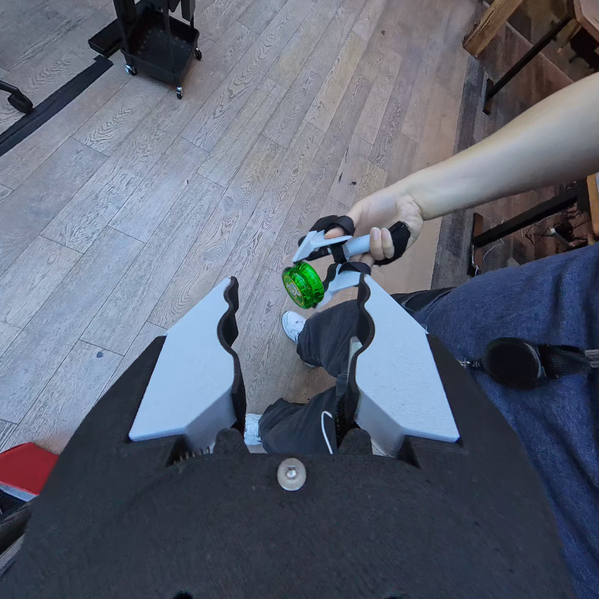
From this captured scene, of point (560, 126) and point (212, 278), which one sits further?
point (212, 278)

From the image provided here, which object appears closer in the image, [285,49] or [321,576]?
[321,576]

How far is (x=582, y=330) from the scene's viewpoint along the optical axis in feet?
0.57

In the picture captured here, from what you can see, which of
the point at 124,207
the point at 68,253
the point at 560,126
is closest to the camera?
the point at 560,126

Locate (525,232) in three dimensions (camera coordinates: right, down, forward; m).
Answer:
(1.916, -0.571, 2.133)

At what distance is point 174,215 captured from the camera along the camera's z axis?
1.16m

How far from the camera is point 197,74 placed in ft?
4.64

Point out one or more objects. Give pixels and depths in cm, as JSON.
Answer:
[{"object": "black wheeled cart", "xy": [155, 42], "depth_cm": 129.2}]

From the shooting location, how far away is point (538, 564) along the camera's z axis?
0.04m

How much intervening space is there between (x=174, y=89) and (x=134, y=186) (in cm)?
64.4

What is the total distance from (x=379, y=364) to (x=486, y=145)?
355 mm

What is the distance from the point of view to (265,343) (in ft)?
3.79

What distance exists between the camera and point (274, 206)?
1.36 m

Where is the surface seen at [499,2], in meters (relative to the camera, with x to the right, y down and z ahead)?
(1.842, -2.743, 2.320)

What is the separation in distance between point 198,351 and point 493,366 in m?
0.23

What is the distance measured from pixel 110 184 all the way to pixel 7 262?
0.48 meters

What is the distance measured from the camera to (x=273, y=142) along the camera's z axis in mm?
1470

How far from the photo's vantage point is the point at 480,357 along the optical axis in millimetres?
222
